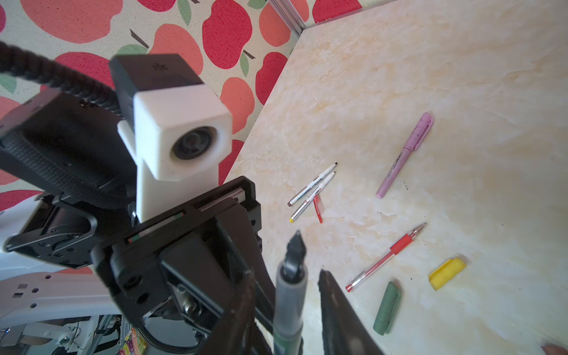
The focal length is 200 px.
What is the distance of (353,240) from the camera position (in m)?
0.311

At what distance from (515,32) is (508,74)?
6.3 centimetres

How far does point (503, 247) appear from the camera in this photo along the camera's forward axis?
205mm

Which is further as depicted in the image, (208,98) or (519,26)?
(519,26)

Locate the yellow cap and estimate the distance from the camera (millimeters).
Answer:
[447, 273], 220 millimeters

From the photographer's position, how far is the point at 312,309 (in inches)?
12.48

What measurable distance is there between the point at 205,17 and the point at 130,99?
652mm

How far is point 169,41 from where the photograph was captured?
1.754 ft

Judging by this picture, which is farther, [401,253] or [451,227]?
[401,253]

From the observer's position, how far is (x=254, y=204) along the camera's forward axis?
170mm

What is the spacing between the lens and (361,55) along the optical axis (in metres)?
0.448

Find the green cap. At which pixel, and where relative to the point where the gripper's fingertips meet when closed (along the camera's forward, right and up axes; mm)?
[387,307], offset (149, 124, -109)

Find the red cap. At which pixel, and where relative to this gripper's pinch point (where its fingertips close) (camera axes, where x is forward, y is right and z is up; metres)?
(319, 209), offset (0.281, 0.062, -0.021)

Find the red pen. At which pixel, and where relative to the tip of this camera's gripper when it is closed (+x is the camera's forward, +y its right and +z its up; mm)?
(387,256), offset (173, 136, -60)

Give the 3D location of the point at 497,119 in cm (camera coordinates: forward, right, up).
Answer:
(24.5, 26.0, 5.7)

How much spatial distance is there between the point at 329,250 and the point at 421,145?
0.684 feet

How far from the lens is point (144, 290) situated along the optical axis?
0.354 feet

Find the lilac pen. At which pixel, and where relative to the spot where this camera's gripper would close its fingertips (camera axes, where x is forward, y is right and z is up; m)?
(405,153), offset (0.202, 0.178, 0.071)

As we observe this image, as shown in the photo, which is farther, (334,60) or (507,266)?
(334,60)

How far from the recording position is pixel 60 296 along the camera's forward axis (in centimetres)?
29.4

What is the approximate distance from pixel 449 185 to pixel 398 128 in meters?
0.114

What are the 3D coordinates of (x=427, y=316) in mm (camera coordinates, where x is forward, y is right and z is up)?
(225, 160, -157)
